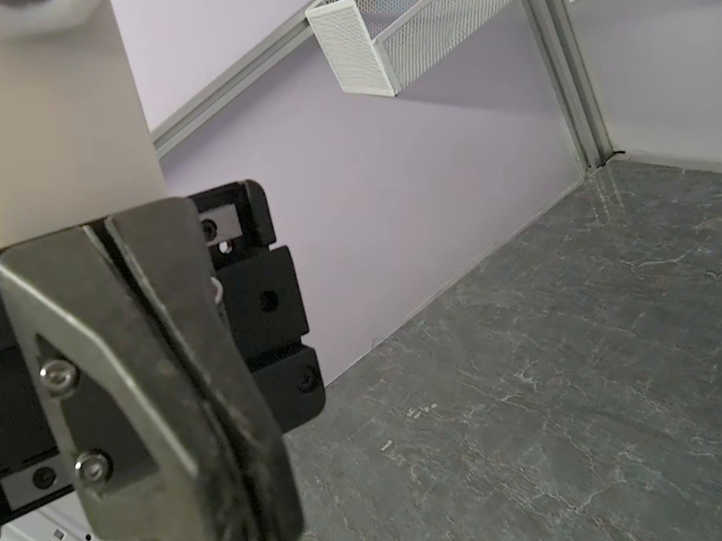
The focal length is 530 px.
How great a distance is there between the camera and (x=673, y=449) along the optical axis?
0.471 meters

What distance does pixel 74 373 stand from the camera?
3.97 inches

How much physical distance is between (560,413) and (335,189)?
38.7 centimetres

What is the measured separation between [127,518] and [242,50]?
648mm

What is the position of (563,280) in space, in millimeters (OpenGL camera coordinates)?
(228, -15, -688)

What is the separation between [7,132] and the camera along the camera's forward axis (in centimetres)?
10.7

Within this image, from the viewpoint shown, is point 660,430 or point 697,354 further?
point 697,354

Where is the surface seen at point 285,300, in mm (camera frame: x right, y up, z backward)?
(-24, -9, -164)

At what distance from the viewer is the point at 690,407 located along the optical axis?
493 mm

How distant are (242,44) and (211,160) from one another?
0.135m

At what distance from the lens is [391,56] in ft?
1.868

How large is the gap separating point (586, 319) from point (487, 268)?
7.11 inches

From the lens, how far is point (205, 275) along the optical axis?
10.1 centimetres

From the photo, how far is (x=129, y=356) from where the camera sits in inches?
3.11

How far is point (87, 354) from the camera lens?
0.084 m

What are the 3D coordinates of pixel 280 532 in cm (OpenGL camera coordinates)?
(-1.0, -3.2, -6.6)

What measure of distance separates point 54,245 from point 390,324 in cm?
74.7

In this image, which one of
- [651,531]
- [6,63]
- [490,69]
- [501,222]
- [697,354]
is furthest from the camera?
[501,222]

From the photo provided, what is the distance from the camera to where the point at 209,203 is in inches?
6.00

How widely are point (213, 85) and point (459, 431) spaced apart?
467 mm

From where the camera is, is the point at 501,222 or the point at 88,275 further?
the point at 501,222

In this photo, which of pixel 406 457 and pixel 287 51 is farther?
pixel 287 51

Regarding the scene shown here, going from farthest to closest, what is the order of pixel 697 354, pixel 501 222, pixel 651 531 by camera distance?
pixel 501 222
pixel 697 354
pixel 651 531
